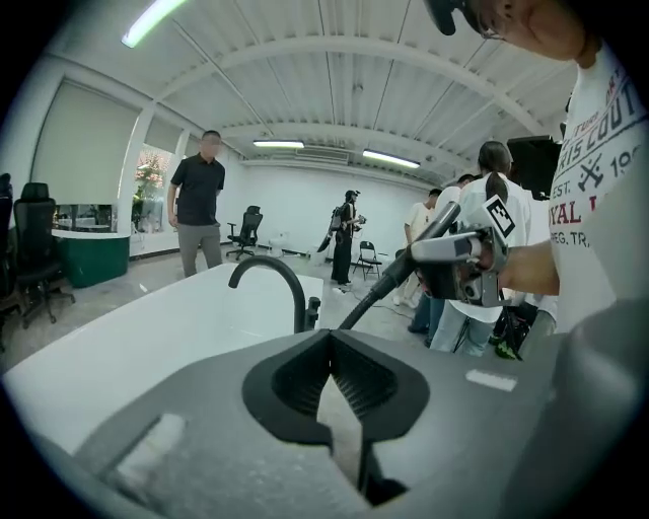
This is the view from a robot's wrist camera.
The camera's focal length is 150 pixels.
From where this photo was taken, how far away is the spot at pixel 436,158, in cm? Use a full sentence.
The spot at pixel 436,158 lies at roughly 210 cm from the camera.
Would the spot at pixel 298,193 be more than 700 cm from the camera in this shot? Reply YES or NO.
NO
From this vantage point, how far off is the spot at pixel 310,122, in cm? Use a full sentence.
The spot at pixel 310,122 is at a depth of 229 cm.
So how far is the spot at pixel 310,122 from the spot at pixel 432,145, in cm? Use a full sentence.
From the spot at pixel 310,122 to the spot at pixel 432,145 it is 230 cm.
If you stretched a string from the spot at pixel 449,166 straight to the spot at pixel 304,134, how long would it be, in cm? Use a full sentence.
The 3D distance between the spot at pixel 449,166 and the spot at pixel 304,134 comes to 318 cm.
How far is the spot at pixel 230,207 from where the picture was taken, in cm? Use a full sentence.
The picture puts the spot at pixel 230,207 at a depth of 372 cm.
What's the depth to the spot at pixel 432,145, in cm? Use a full sentence.
The estimated depth of the spot at pixel 432,145 from the camera is 212 cm.
Tell me the distance between the camera and the spot at pixel 304,134. Use cm. Use a full sentence.
Judging by eye, the spot at pixel 304,134 is 272 cm from the camera.
